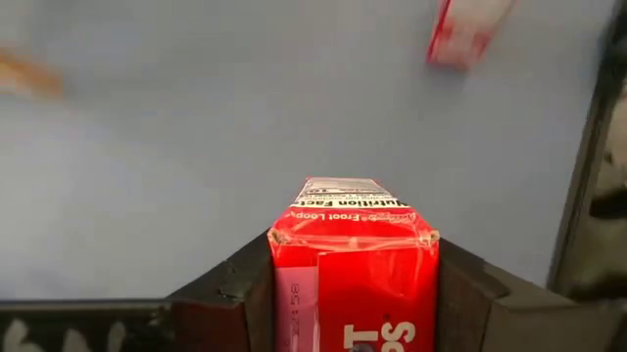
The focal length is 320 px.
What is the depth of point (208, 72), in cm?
29.1
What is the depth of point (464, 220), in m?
0.256
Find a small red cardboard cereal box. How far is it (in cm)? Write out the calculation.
Pixel: (354, 241)
Opposite edges: (274, 264), (436, 264)
Size in pixels = 436 - 274 = 162 px
Actual size: about 3.9 cm
Distance from the camera = focal length * actual size / size in pixels = 320 * 3.9 / 162 = 7.7 cm
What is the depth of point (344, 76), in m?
0.283
